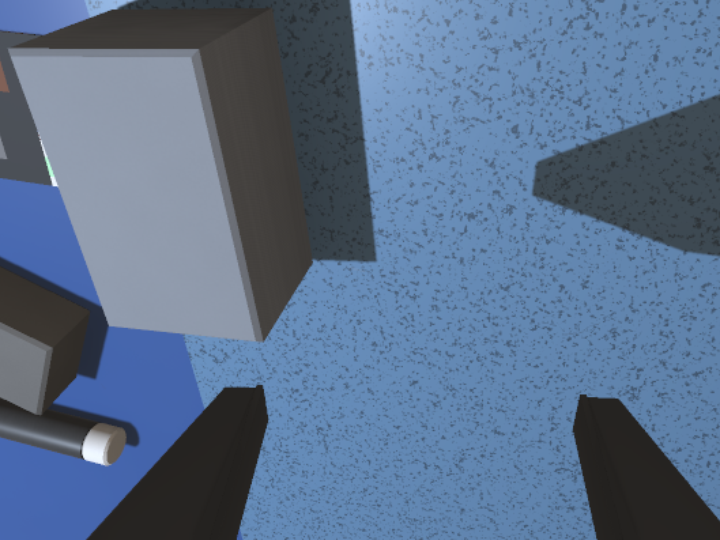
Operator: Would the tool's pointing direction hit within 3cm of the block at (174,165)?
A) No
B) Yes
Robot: A
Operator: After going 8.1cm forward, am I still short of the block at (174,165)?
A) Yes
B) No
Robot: B
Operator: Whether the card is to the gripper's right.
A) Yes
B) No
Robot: B
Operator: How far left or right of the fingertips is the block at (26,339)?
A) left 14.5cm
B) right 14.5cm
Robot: A
